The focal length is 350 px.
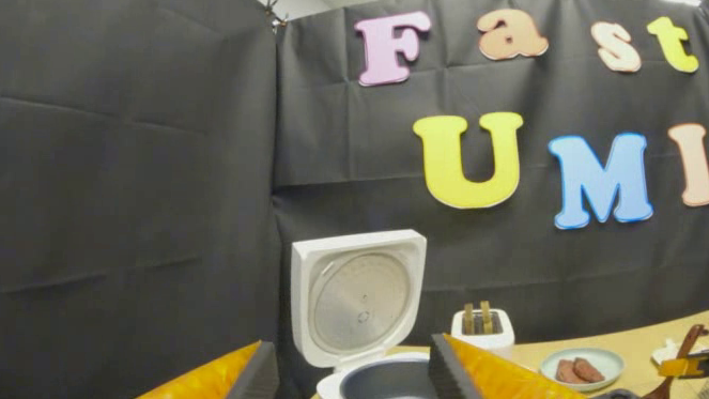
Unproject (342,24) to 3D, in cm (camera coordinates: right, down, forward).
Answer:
(-4.5, -85.9, 129.7)

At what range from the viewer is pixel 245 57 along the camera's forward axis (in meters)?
1.191

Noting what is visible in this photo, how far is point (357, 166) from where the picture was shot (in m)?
1.172

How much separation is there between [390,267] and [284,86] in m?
1.089

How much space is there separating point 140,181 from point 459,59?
3.623ft

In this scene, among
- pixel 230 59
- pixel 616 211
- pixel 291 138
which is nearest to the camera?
pixel 616 211

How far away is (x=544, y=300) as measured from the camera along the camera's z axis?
36.54 inches

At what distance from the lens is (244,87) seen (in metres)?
1.183

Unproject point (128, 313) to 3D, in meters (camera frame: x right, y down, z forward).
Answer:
(-0.541, 0.319, 0.652)

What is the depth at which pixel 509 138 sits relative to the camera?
999mm

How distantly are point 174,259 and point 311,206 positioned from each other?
0.532 metres

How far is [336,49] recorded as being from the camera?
1282 mm

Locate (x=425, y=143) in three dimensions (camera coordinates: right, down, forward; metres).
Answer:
(0.233, -0.206, 1.091)

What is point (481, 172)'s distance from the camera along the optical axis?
3.377 ft

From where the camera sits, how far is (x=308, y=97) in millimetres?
1300

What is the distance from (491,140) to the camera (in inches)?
40.40

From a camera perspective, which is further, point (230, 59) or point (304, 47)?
point (304, 47)

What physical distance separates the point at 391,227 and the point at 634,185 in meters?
0.849

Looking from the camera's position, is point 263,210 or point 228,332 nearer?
point 228,332

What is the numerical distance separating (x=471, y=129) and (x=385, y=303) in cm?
72.9

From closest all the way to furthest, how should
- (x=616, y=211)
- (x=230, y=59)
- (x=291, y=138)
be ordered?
(x=616, y=211) < (x=230, y=59) < (x=291, y=138)

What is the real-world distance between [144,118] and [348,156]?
2.260ft

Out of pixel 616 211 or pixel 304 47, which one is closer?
pixel 616 211
